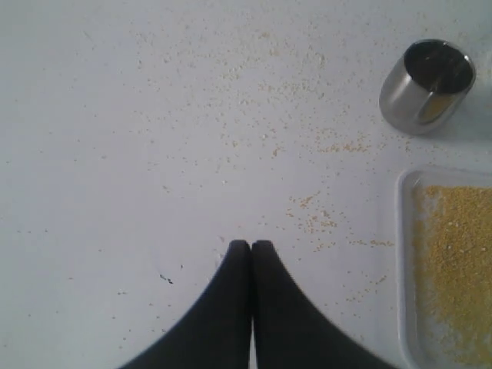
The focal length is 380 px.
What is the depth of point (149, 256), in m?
0.355
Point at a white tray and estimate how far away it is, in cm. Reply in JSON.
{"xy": [420, 351], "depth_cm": 31.9}
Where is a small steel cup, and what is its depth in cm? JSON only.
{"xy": [431, 78], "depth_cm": 36.3}
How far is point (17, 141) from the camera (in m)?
0.410
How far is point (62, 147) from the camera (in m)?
0.407
